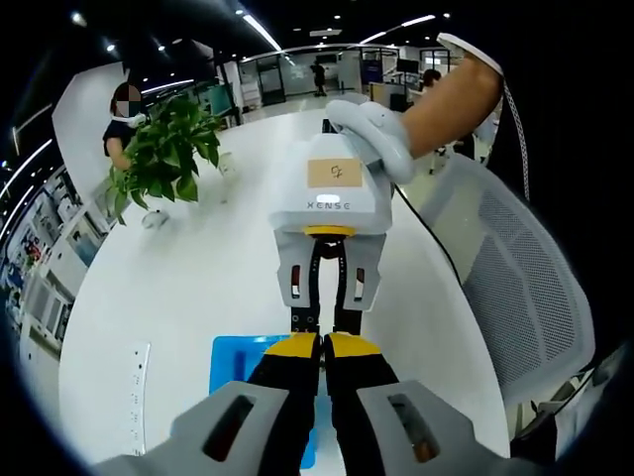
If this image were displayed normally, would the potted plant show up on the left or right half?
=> left
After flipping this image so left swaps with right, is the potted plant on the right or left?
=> right
